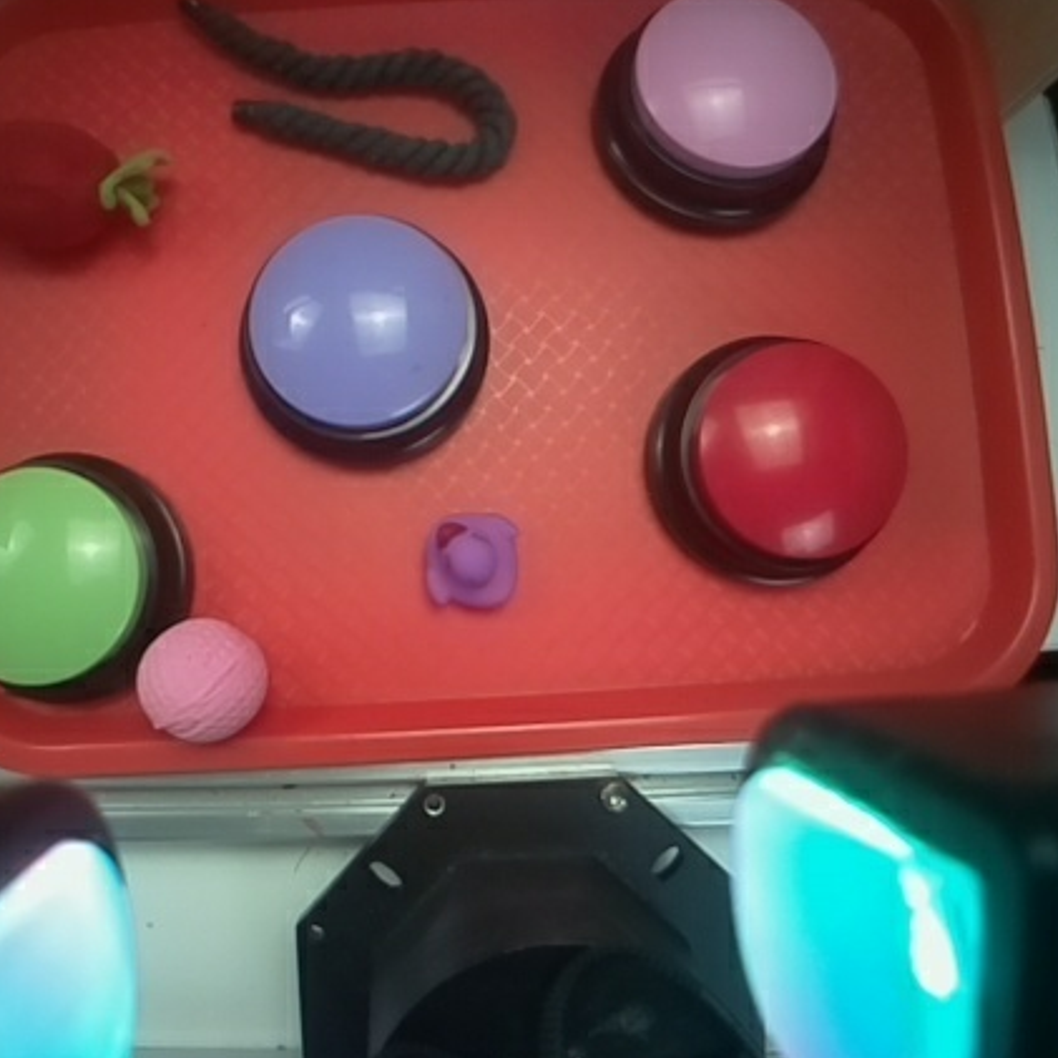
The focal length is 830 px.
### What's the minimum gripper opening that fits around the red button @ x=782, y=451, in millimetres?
74 mm

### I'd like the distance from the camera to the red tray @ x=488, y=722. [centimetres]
28 cm

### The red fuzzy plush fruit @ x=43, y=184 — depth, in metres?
0.26 m

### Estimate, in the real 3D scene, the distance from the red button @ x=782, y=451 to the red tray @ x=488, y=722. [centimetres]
13 cm

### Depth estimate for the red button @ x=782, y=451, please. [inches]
10 in

